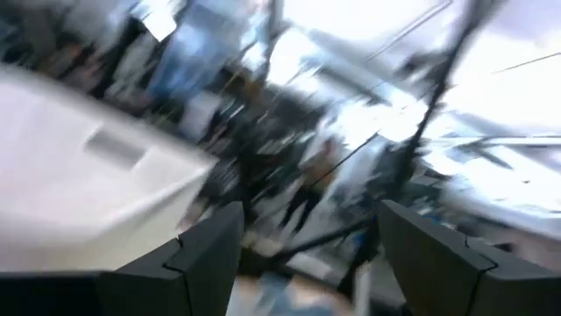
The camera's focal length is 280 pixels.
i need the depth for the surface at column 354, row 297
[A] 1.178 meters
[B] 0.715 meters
[B] 0.715 meters

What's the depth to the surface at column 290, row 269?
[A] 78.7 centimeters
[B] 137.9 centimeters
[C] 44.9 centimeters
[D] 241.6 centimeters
[A] 78.7 centimeters

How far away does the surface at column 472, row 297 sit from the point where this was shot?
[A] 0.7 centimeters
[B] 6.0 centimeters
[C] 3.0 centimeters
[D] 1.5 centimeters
[B] 6.0 centimeters

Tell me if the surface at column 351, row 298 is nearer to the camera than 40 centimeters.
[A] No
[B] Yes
[A] No

